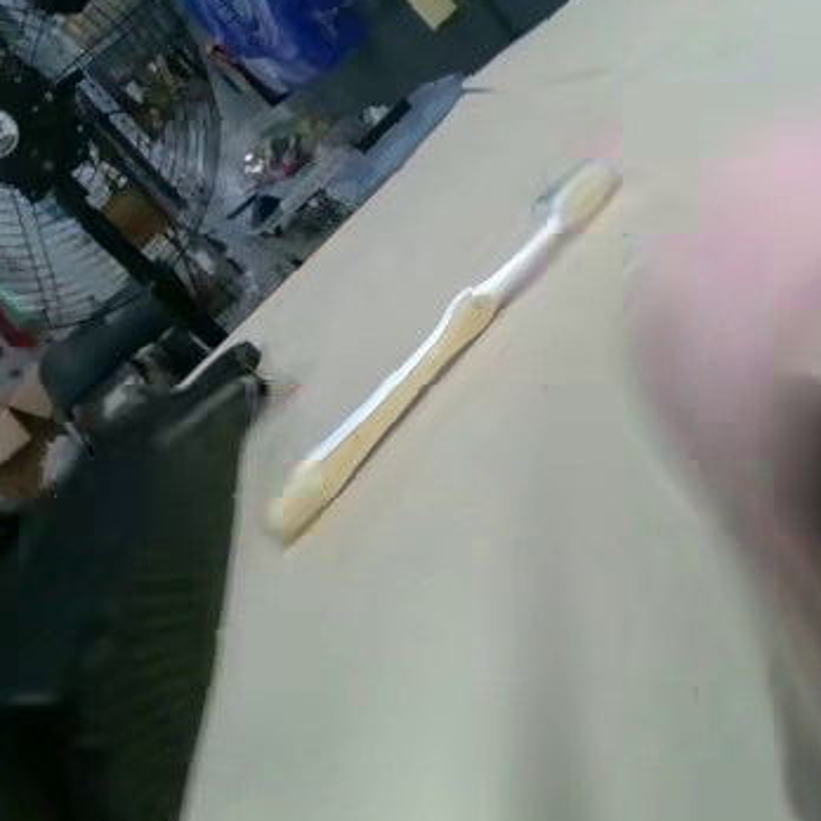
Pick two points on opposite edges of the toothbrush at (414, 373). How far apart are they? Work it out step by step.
True span ≈ 18.2 cm
Edges: (272, 529), (606, 166)
Apparent span = √((606 − 272)² + (529 − 166)²) = 493 px
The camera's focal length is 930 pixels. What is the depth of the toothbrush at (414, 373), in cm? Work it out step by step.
Depth = focal length × true span / apparent span = 930 × 18.2 / 493 = 34.3 cm
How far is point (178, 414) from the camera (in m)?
0.088
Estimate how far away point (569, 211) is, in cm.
34.5
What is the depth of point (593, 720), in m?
0.174
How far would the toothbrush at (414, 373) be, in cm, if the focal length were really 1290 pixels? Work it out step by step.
Depth = focal length × true span / apparent span = 1290 × 18.2 / 493 = 47.6 cm
